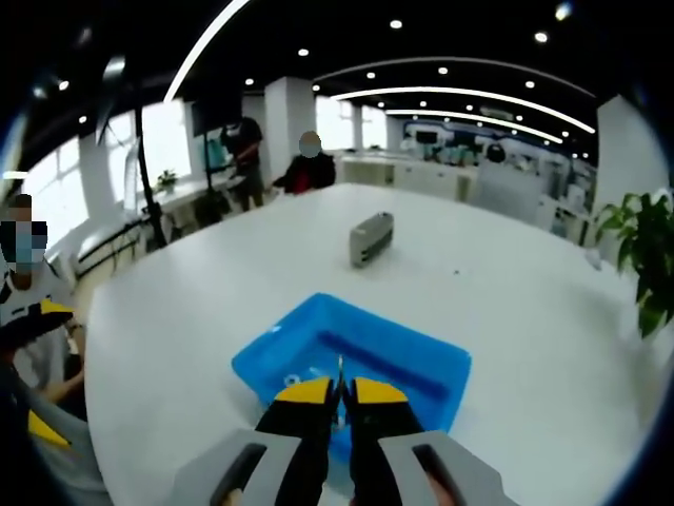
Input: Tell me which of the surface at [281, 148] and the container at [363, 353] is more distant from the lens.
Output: the surface at [281, 148]
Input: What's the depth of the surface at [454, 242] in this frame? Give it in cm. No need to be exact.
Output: 46 centimeters
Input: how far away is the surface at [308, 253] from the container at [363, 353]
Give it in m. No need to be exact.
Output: 0.26 meters
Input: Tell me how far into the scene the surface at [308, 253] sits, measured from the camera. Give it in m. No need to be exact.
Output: 0.44 meters
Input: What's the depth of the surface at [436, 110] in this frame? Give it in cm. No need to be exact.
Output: 390 centimeters
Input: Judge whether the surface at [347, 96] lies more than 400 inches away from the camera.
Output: nope
